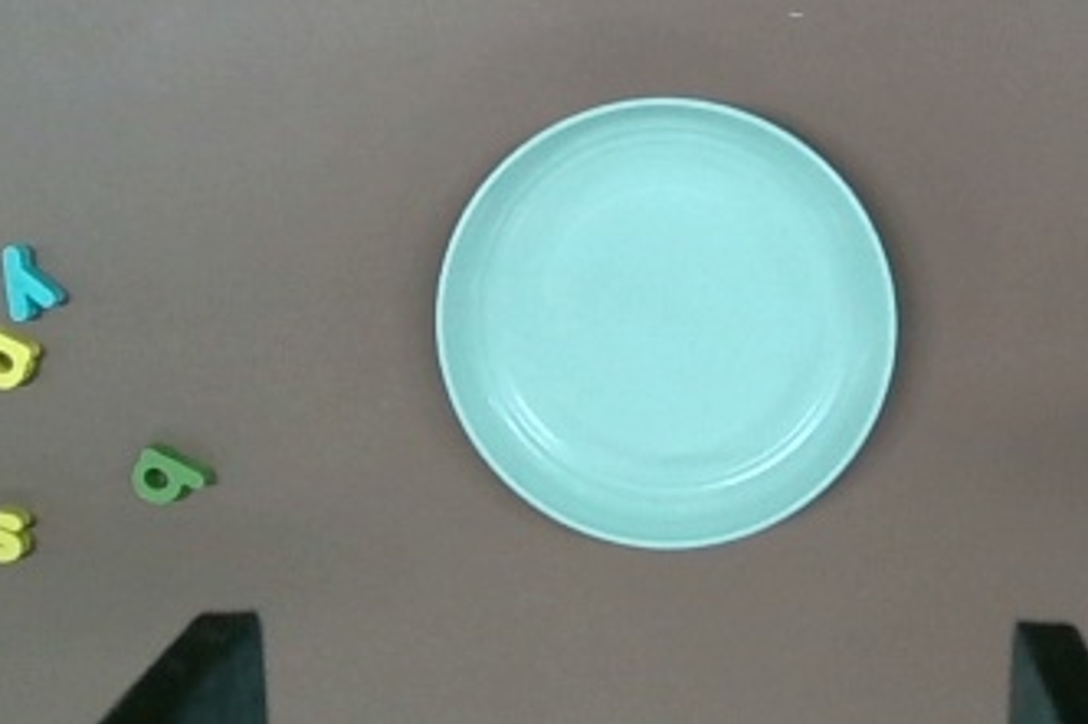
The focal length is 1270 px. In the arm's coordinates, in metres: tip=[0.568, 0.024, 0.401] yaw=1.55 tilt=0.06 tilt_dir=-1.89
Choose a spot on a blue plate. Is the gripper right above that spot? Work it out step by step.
Blue plate: at (670, 312)
Spot straight below the gripper: (753, 235)
Offset right in the image ≈ -0.037 m
Offset up in the image ≈ -0.035 m
Image right, in the arm's axes = (cos(yaw), sin(yaw)) = (cos(1.55), sin(1.55)) = (0.021, 1.000)
Image up, in the arm's axes = (-sin(yaw), cos(yaw)) = (-1.000, 0.021)
Move = offset right × image right + offset up × image up = -0.037 × (0.021, 1.000) + (-0.035) × (-1.000, 0.021) = (0.034, -0.038) m
Goal = tip + move = (0.568, 0.024) + (0.034, -0.038) = (0.602, -0.014) m
Distance to move = √(0.034² + (-0.038)²) = 0.051 m
Lined up (within 0.02 m)? 0.051 ≥ 0.02, so no
